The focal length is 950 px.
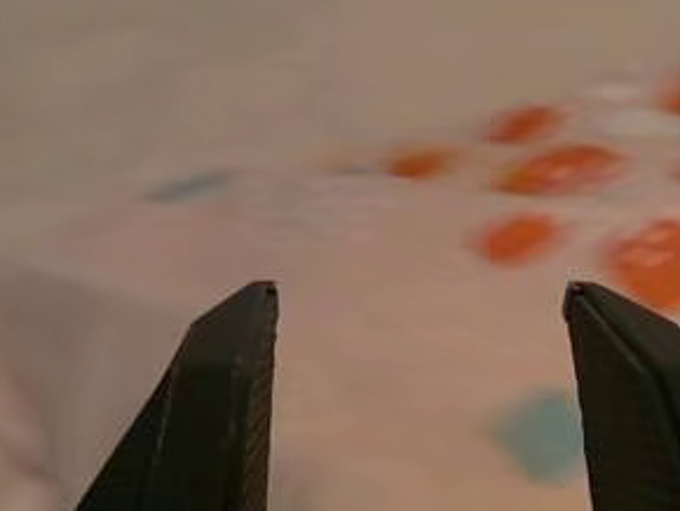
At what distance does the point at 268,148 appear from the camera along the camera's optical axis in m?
0.512

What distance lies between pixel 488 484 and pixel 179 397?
0.175 meters

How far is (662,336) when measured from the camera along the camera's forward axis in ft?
0.312

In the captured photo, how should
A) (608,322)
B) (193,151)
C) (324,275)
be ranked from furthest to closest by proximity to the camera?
(193,151), (324,275), (608,322)

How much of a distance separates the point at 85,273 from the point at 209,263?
45 millimetres

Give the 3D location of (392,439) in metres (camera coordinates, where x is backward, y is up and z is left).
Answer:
(-0.258, -0.048, -0.014)

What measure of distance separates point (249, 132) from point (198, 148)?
3.1cm

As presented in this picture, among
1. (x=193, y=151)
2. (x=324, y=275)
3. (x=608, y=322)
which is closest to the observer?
(x=608, y=322)

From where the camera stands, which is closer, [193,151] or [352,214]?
[352,214]

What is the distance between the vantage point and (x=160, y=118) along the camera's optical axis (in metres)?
0.522

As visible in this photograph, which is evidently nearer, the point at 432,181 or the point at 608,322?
the point at 608,322

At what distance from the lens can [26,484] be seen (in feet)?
1.146

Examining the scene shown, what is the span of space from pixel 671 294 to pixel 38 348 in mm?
208

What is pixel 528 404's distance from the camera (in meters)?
0.261

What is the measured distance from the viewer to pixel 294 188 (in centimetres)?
35.3

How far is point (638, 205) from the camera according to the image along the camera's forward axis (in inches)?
12.30

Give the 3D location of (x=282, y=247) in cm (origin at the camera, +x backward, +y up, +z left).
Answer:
(-31.7, 0.3, 1.9)

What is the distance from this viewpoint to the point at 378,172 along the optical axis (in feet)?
1.191

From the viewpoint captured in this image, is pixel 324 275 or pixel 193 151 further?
pixel 193 151

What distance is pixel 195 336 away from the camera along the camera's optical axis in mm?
99

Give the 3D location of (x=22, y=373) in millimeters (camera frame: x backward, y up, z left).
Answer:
(-339, -41, 111)

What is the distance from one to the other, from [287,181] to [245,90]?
20.0cm

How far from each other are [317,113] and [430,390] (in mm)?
294
